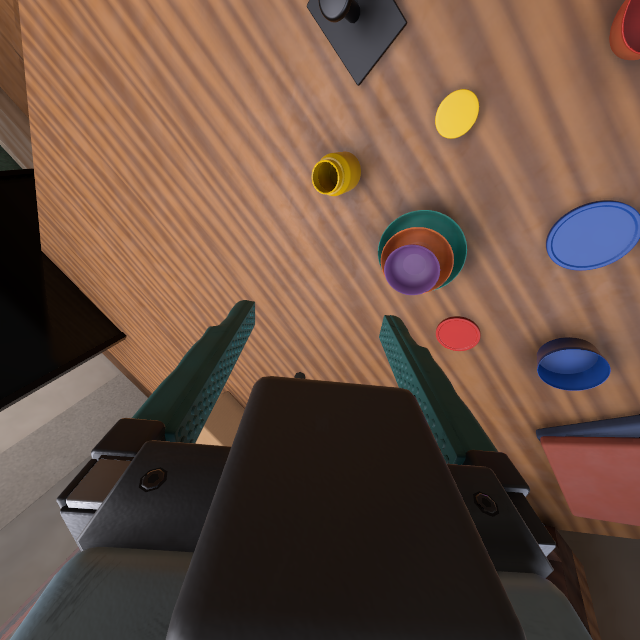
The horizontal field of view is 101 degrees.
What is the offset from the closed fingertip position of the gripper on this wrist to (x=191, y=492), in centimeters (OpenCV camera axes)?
(-2.4, 3.3, -11.9)

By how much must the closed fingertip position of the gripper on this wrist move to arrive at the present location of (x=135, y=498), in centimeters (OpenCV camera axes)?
(-3.3, 3.3, -12.1)

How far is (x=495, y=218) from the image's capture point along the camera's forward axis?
42.9 centimetres

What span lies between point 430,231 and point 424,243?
0.128 ft

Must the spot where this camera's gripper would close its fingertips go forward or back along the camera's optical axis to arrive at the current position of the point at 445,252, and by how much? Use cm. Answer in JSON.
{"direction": "forward", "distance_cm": 26.3}

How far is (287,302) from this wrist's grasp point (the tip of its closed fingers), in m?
0.581

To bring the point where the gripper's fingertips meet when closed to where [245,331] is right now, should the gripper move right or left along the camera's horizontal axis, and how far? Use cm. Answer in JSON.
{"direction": "left", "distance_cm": 4.0}

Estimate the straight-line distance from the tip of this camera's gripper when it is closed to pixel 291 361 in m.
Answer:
0.727

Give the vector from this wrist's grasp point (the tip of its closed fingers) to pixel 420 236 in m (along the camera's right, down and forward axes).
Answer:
(0.170, -0.140, 0.272)

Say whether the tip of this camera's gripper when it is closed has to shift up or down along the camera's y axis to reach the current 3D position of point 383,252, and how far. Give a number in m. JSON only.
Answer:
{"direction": "up", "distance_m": 0.116}

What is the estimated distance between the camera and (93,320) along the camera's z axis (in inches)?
52.99

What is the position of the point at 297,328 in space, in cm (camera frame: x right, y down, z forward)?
(-6.7, 2.5, 77.8)

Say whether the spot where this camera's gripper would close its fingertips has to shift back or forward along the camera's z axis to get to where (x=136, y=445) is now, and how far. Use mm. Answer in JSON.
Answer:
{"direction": "back", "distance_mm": 104}

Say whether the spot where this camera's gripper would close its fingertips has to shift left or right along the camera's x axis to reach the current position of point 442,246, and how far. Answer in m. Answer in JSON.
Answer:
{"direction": "right", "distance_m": 0.202}

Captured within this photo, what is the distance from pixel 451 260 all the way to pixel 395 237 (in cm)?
9.5

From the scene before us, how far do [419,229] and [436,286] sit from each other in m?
0.099

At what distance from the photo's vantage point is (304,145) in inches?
19.73

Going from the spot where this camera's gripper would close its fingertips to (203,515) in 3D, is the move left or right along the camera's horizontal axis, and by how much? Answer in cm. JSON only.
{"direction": "left", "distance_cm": 2.0}

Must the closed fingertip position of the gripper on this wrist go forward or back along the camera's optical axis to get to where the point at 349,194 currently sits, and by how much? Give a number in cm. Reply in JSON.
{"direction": "forward", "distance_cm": 34.3}

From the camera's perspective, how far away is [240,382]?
111.1 centimetres
